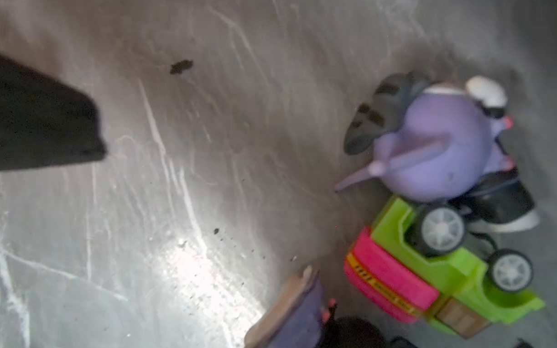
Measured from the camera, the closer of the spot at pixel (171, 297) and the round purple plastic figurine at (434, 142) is the round purple plastic figurine at (434, 142).
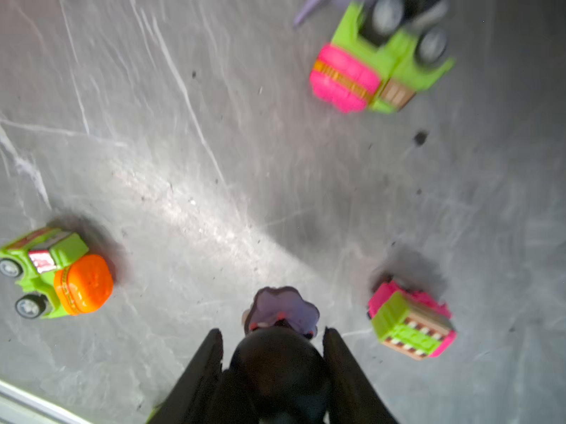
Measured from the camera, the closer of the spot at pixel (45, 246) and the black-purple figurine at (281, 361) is the black-purple figurine at (281, 361).
